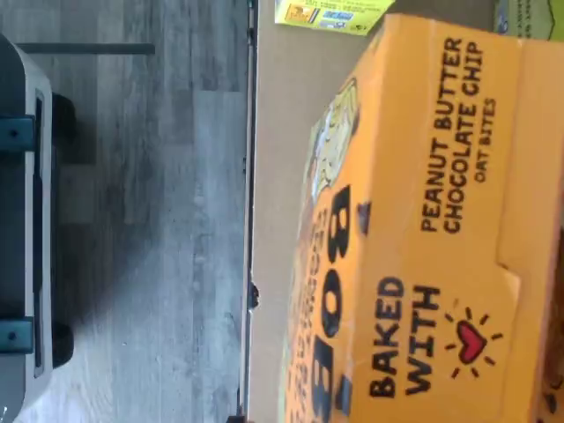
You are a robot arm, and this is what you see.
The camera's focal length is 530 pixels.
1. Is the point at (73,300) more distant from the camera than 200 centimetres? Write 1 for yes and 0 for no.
0
